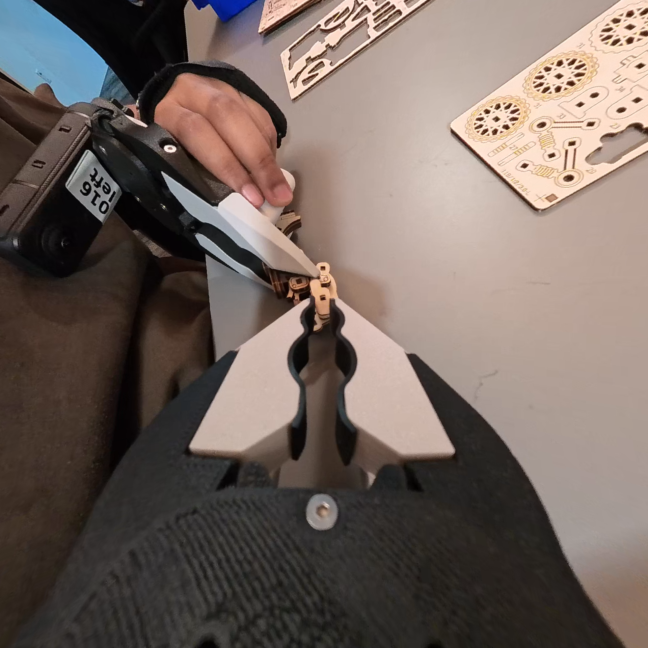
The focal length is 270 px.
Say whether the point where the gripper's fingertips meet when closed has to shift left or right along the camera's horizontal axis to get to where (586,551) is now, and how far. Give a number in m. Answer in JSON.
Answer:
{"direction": "right", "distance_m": 0.102}

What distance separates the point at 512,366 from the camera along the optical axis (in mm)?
133

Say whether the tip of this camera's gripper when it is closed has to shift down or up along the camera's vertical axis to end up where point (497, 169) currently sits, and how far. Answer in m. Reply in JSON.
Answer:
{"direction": "up", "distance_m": 0.078}

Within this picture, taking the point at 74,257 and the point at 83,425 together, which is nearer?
the point at 83,425

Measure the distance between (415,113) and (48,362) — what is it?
0.285 meters

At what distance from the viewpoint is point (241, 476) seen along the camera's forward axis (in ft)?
0.192

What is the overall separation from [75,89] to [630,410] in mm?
4870

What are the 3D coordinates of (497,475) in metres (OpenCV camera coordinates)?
(0.038, 0.033, 0.060)

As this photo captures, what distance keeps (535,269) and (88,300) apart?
0.267 m

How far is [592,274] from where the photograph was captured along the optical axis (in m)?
0.129

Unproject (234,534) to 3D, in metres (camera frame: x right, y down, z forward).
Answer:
(-0.016, 0.036, 0.047)

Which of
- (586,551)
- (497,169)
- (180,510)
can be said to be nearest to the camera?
(180,510)

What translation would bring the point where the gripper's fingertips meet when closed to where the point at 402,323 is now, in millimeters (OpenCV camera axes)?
(47, 14, 11)

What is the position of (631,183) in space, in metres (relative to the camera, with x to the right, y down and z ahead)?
(0.150, -0.069, 0.132)

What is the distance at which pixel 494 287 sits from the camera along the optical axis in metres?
0.147

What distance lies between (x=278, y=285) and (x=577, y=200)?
16.6cm

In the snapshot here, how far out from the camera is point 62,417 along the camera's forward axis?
0.139 m

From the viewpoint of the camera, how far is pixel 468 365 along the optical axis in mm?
142

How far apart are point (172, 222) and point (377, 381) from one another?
197 mm

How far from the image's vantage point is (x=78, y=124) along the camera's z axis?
0.167 m

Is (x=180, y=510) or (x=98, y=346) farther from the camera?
(x=98, y=346)

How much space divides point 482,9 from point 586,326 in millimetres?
247

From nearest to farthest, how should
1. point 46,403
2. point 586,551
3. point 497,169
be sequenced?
point 586,551 < point 46,403 < point 497,169

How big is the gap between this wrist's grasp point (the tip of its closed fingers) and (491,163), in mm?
131

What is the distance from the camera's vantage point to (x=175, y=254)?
36.5 cm

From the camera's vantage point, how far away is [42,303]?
0.158 metres
